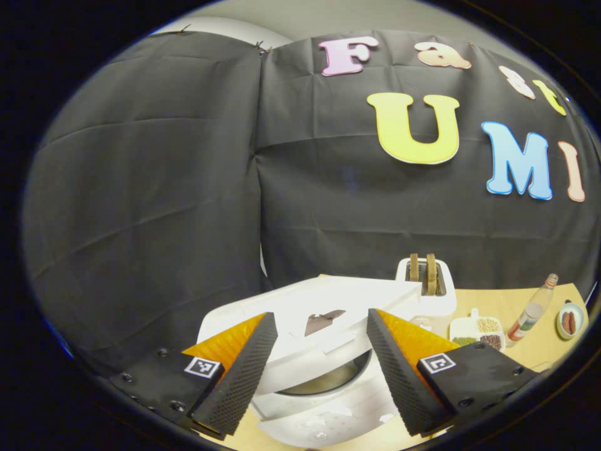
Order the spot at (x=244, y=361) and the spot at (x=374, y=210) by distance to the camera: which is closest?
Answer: the spot at (x=244, y=361)
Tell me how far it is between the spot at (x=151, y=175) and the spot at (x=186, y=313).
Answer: 64.1 cm
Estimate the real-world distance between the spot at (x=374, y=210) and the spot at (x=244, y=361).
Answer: 70.7 cm
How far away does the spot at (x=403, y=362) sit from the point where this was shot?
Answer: 6.7 cm
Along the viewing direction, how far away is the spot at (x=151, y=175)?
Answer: 54.4 cm
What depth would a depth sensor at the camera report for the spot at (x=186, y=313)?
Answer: 68.8 cm
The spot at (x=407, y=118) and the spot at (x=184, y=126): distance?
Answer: 84.2 cm
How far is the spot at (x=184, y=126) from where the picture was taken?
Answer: 59.7 cm
